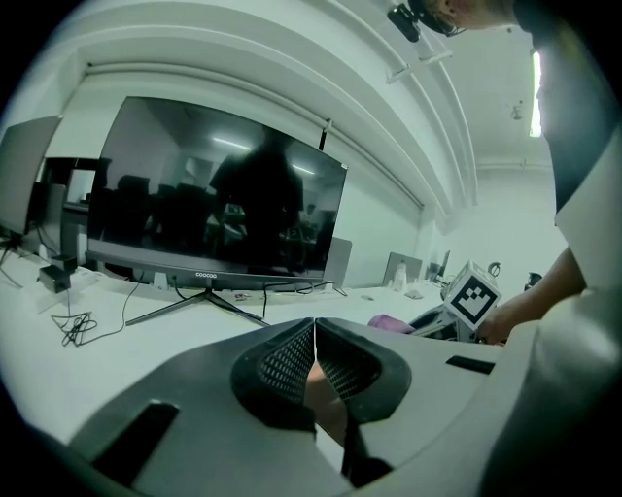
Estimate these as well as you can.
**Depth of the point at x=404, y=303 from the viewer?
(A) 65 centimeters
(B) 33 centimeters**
A

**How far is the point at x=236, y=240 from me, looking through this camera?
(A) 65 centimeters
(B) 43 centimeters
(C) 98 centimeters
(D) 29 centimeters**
D

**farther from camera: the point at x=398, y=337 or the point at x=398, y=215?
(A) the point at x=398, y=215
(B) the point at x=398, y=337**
A

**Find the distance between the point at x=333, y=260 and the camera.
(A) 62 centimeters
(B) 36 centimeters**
A

